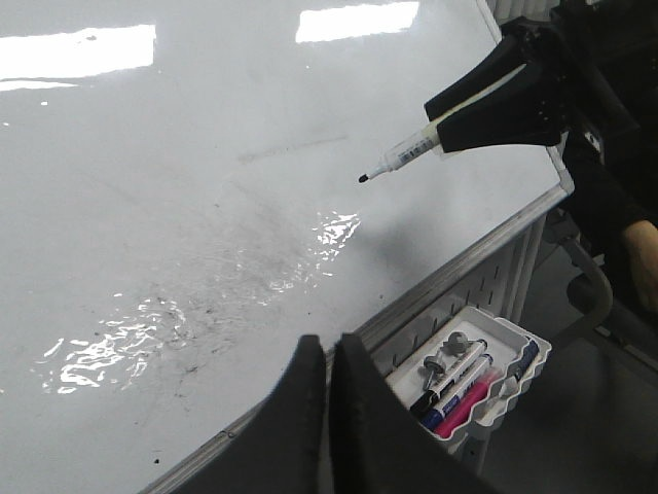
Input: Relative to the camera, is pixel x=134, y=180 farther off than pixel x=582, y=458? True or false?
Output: False.
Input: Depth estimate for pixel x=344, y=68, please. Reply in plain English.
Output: Somewhere near 45 centimeters.
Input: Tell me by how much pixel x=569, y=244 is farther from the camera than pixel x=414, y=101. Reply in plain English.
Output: 64 centimeters farther.
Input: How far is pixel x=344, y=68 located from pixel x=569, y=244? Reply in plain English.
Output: I'd say 89 centimeters.
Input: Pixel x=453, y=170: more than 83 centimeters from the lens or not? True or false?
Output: False.
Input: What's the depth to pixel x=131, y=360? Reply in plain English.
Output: 28 centimeters, roughly.
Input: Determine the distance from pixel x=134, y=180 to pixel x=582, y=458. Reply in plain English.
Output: Straight line: 140 centimeters.
